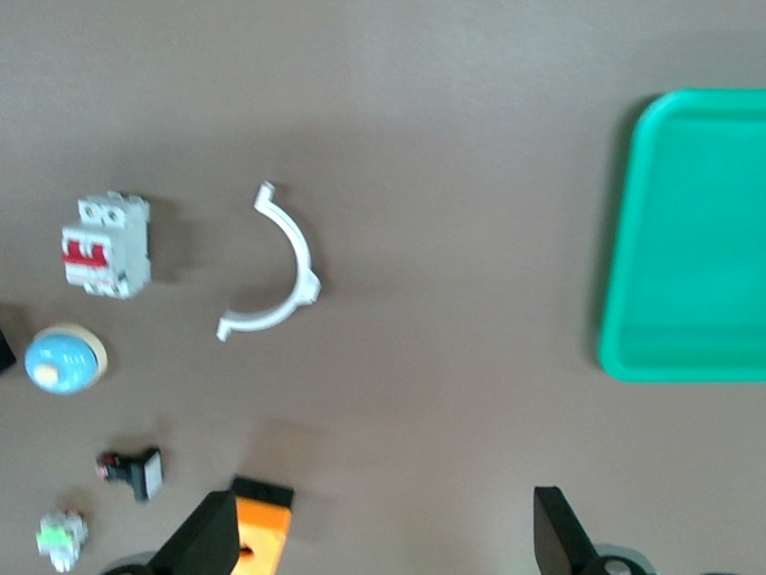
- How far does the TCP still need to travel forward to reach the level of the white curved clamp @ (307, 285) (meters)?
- The white curved clamp @ (307, 285): 0.297 m.
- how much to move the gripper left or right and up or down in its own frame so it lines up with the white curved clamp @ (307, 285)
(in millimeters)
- The gripper should go 87 mm left and 52 mm up.
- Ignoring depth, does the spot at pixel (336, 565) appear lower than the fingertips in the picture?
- Yes.
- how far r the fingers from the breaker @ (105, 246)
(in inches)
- 13.6 in away.
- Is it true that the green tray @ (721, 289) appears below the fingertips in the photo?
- No.
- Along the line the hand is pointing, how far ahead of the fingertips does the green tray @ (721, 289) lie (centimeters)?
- Approximately 32.6 cm.
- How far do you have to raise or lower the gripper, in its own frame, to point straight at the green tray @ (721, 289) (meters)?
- The TCP, moving up or down in the end effector's frame to center on the green tray @ (721, 289), needs to go 0.046 m up.
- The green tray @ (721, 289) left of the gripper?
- no
